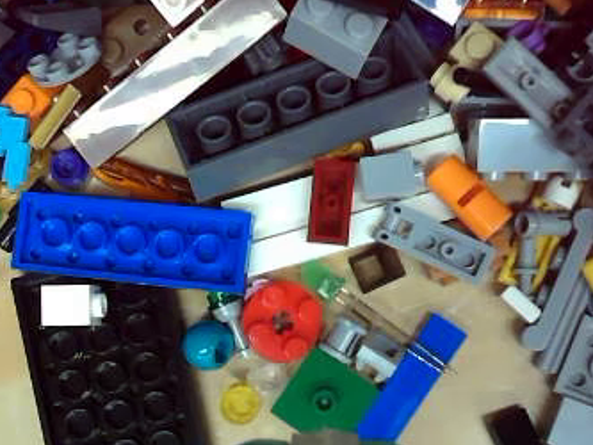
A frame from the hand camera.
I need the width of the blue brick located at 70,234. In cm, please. 2.3 cm
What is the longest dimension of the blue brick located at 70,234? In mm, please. 68 mm
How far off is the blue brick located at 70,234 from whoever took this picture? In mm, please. 180 mm
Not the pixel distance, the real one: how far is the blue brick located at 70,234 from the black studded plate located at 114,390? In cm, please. 4.7 cm
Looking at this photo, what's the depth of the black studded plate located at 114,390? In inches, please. 7.0 in
